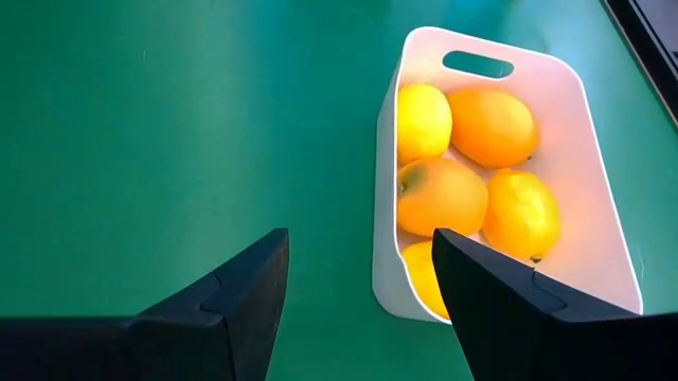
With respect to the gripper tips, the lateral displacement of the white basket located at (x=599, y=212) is seventeen centimetres right.
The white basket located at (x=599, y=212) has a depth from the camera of twenty-four centimetres.
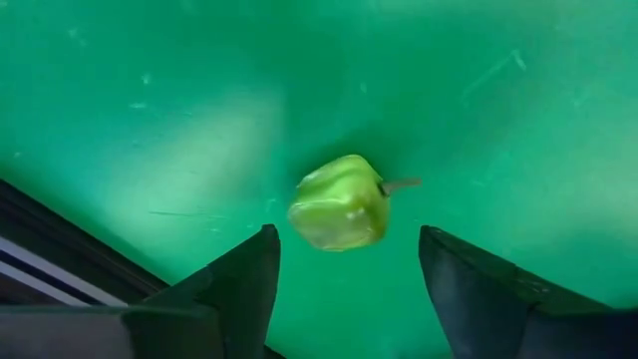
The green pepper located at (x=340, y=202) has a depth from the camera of ten centimetres.
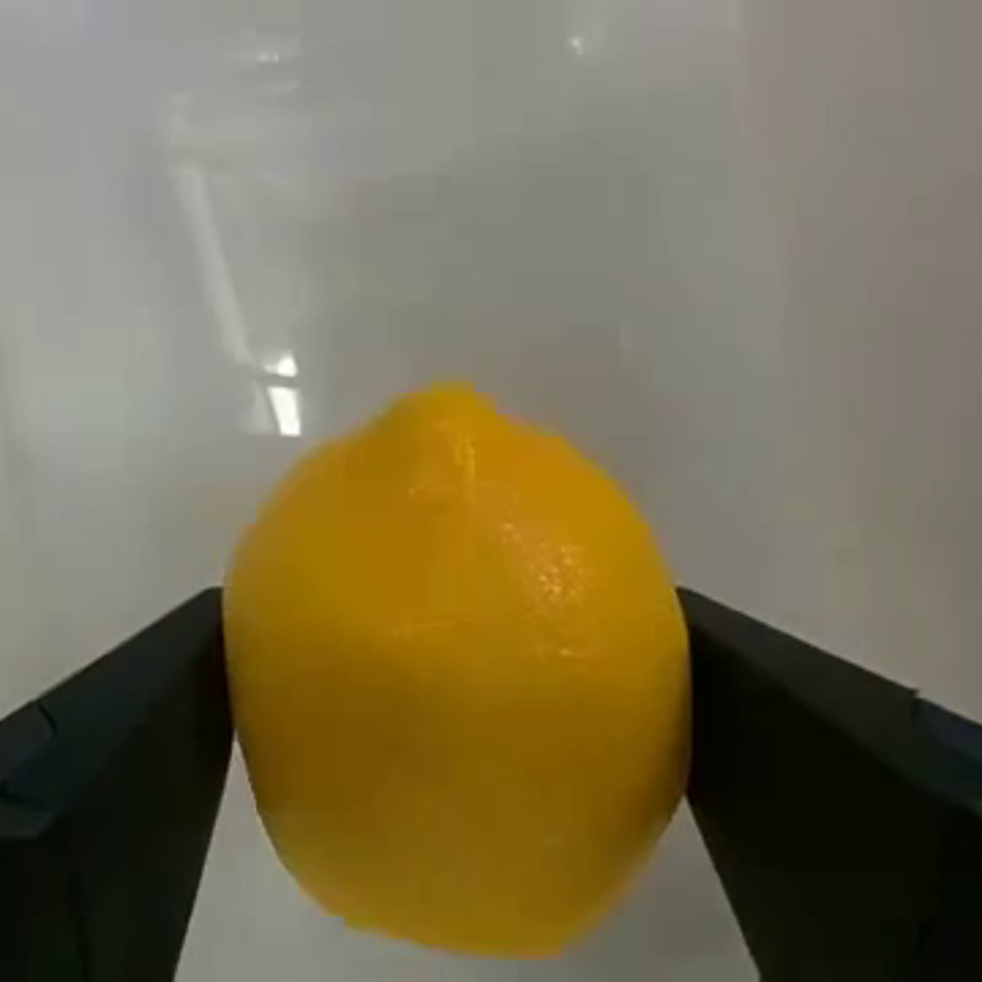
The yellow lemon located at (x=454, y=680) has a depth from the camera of eight centimetres.
